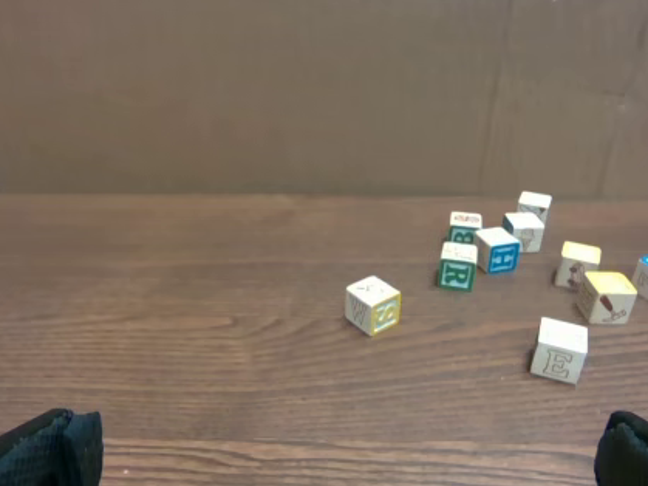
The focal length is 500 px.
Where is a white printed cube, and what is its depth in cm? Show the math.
Pixel: (370, 296)
Edge pixels: (348, 286), (396, 323)
Size in pixels = √((396 − 348)² + (323 − 286)²) = 61 px
Physical size ≈ 4.8 cm
Distance from the camera = focal length × physical size / size in pixels = 500 × 4.8 / 61 = 39.3 cm
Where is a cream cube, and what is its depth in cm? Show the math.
Pixel: (580, 254)
Edge pixels: (573, 288), (583, 244)
Size in pixels = √((583 − 573)² + (288 − 244)²) = 45 px
Physical size ≈ 3.9 cm
Distance from the camera = focal length × physical size / size in pixels = 500 × 3.9 / 45 = 43.3 cm
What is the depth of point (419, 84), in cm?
57.0
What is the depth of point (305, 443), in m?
0.299
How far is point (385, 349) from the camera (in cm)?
37.4
